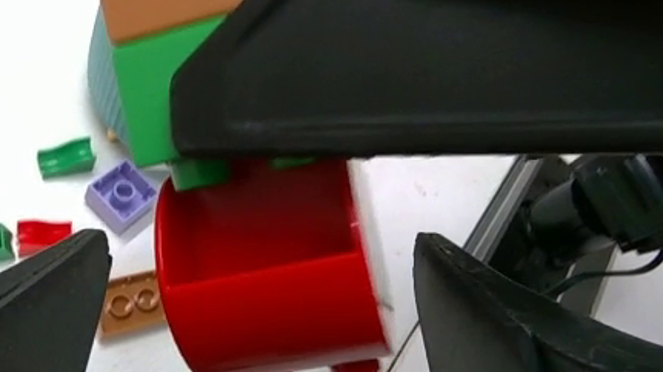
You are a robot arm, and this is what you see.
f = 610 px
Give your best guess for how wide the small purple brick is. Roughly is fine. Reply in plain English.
Width-wise, the small purple brick comes in at 0.04 meters.
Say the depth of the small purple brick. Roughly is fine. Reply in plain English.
In camera coordinates, the small purple brick has a depth of 0.38 meters.
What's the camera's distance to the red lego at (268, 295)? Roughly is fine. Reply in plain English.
The camera is separated from the red lego at (268, 295) by 0.09 meters.
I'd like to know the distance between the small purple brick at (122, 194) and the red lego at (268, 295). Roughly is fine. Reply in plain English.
The small purple brick at (122, 194) and the red lego at (268, 295) sit about 0.31 meters from each other.
